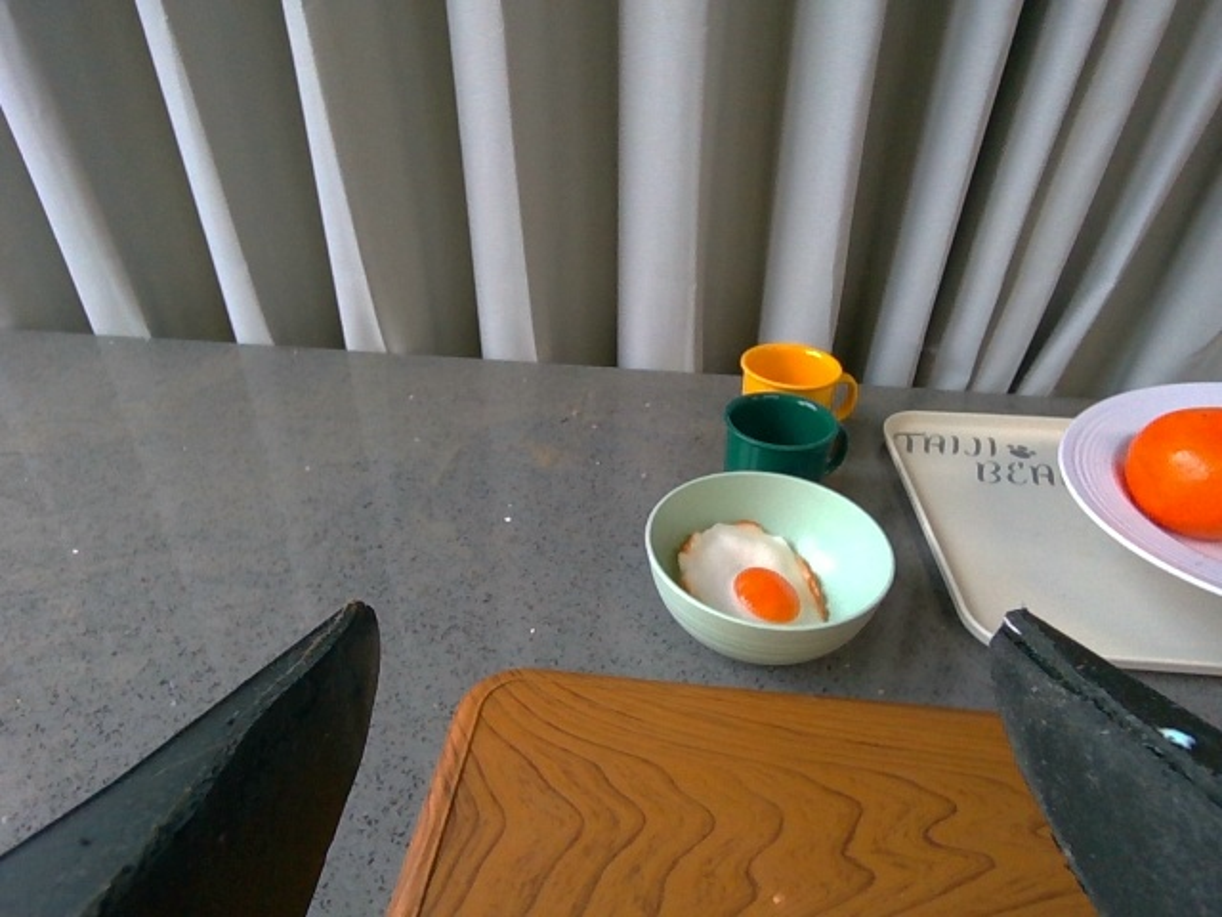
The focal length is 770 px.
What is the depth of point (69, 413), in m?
0.63
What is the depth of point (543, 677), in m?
0.37
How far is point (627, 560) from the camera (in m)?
0.47
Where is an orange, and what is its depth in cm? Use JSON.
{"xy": [1173, 459], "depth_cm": 41.2}
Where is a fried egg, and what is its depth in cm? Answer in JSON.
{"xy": [739, 568], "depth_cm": 42.1}
